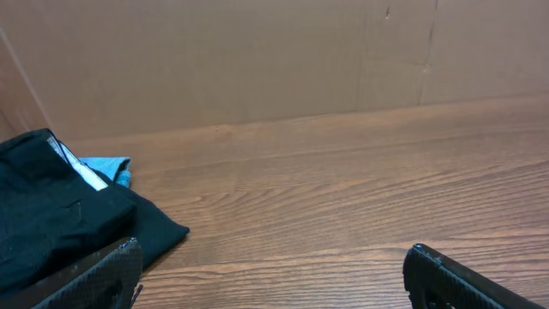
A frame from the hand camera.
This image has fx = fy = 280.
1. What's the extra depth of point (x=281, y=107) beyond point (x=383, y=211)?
263 millimeters more distance.
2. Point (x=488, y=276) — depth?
260 millimeters.
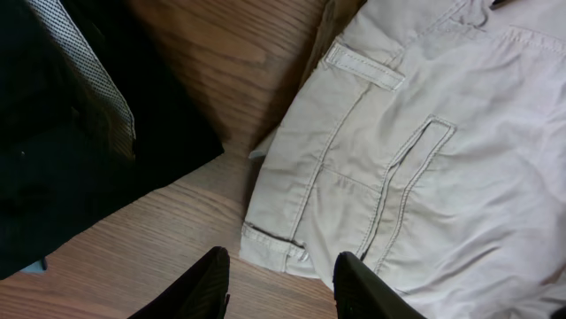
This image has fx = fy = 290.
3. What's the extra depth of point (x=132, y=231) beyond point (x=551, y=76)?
46 millimeters more distance.
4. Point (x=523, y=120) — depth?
218 millimeters.
